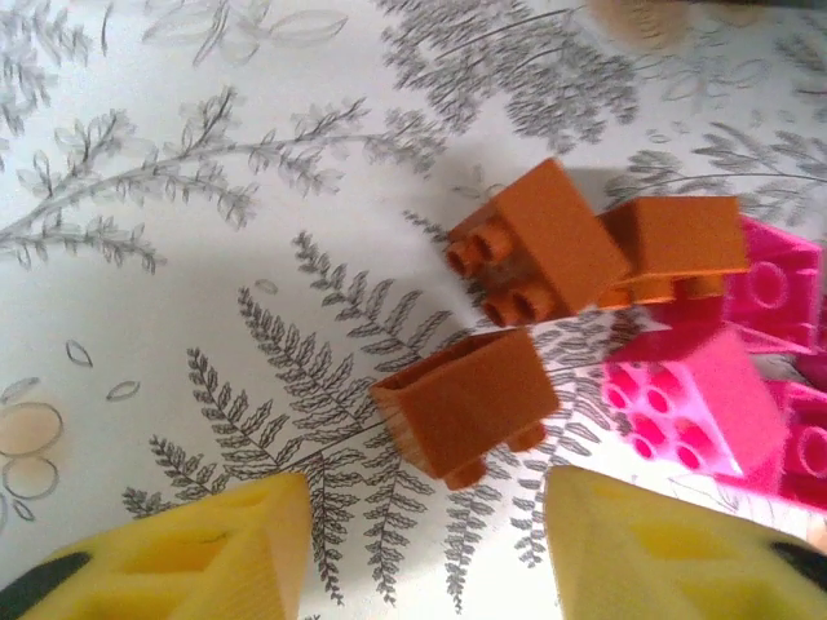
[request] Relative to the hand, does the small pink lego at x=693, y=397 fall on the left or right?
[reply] Right.
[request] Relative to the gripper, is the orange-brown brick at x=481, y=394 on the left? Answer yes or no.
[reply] No.
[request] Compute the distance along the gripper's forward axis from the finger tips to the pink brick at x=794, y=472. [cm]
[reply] 3.3 centimetres.
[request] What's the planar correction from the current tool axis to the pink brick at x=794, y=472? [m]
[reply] 0.100 metres right / 0.026 metres down.
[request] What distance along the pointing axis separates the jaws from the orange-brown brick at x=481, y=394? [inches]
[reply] 0.6 inches.
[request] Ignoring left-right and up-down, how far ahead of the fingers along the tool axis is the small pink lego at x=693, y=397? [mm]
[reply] 27 millimetres.
